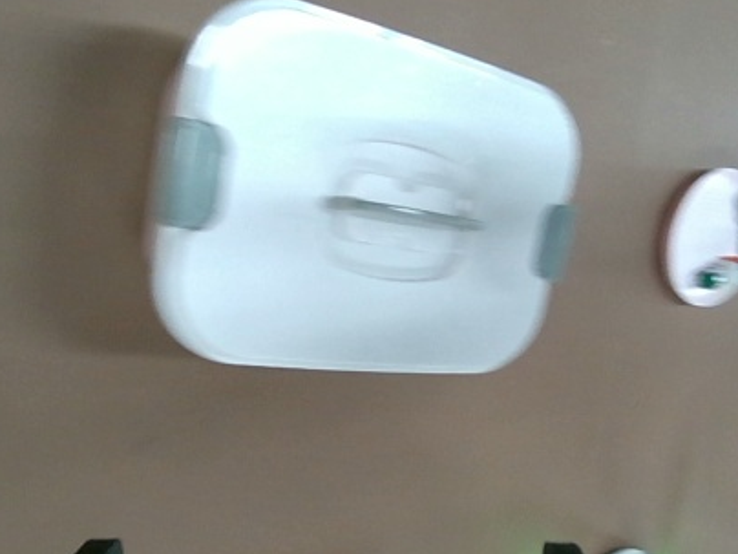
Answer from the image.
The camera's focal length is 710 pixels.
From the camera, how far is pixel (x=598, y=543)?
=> ~96.5 cm
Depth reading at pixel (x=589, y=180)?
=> ~81.6 cm
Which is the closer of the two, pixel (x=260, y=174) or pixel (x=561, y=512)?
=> Pixel (x=260, y=174)
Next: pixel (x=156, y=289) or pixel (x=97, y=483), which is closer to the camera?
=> Pixel (x=156, y=289)
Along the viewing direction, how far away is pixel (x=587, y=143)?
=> ~80.2 cm
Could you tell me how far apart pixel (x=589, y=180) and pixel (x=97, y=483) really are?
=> ~60.4 cm
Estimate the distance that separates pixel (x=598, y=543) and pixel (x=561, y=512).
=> ~10.6 cm
